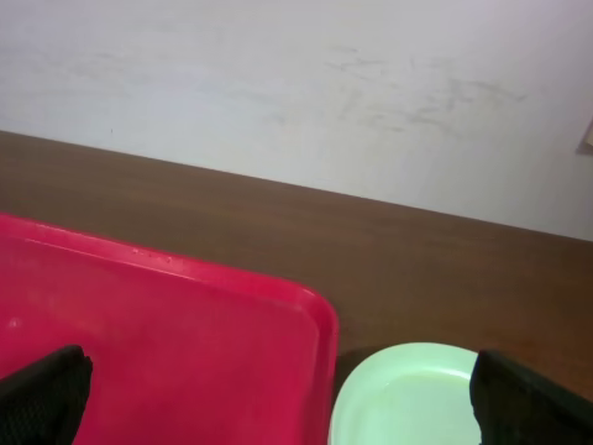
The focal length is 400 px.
### Tell me the distance from the viewpoint to the red tray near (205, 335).
32.6 centimetres

### How far should the hand move laterally to line up with the red tray?
6.0 centimetres left

